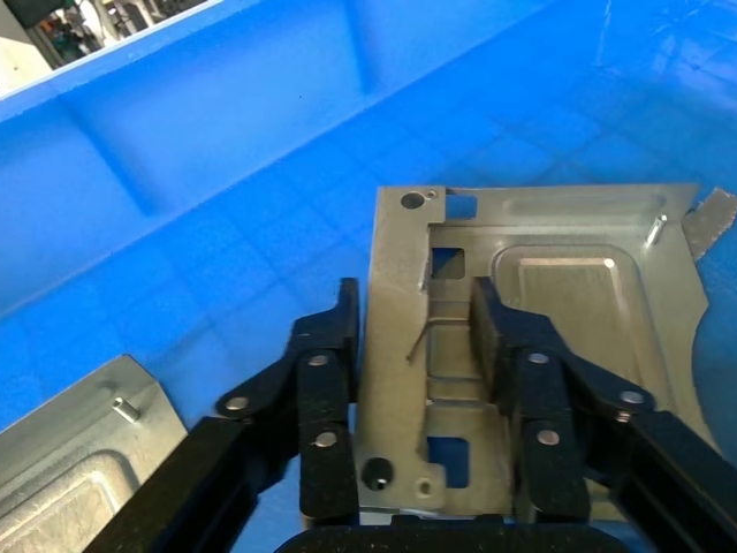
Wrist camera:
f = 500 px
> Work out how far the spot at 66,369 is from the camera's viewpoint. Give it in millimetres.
about 254 millimetres
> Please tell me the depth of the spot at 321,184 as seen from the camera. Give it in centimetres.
about 30.6 centimetres
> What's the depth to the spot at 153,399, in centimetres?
about 23.3 centimetres
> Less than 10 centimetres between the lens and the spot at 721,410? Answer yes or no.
no
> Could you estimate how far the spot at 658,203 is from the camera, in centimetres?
about 21.4 centimetres
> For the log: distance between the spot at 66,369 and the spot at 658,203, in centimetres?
about 29.2 centimetres
